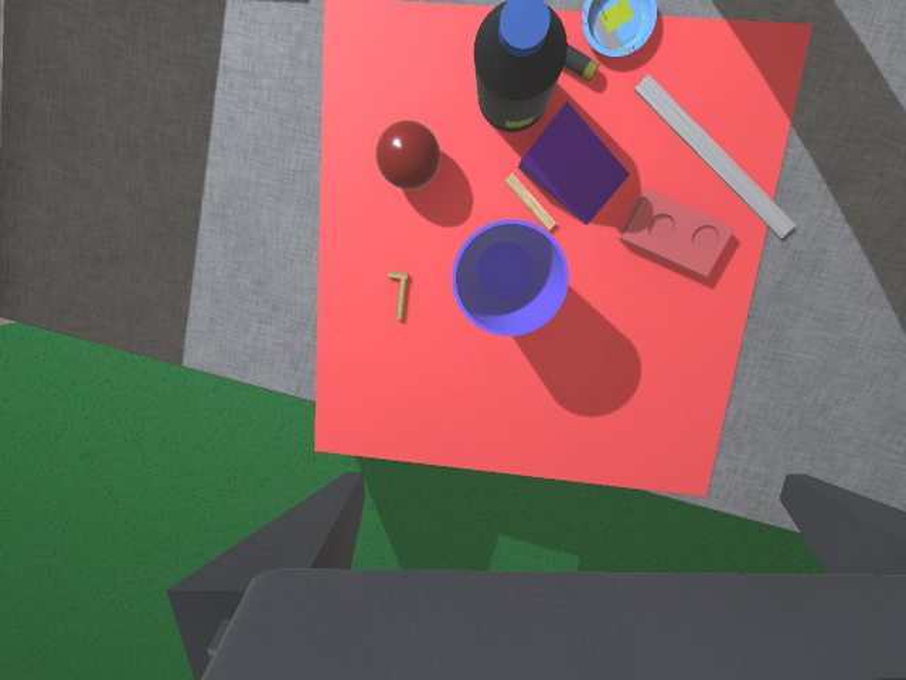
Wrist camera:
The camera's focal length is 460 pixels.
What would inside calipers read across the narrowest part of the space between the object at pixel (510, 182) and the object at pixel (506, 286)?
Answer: About 23 mm
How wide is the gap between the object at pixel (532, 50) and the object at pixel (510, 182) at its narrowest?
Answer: About 36 mm
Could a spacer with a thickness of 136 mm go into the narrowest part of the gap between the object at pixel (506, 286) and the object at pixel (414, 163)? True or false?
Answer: False
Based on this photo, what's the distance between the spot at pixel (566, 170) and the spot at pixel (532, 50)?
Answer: About 132 mm
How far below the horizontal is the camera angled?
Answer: About 77°
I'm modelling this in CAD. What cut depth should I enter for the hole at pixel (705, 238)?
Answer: About 3 mm
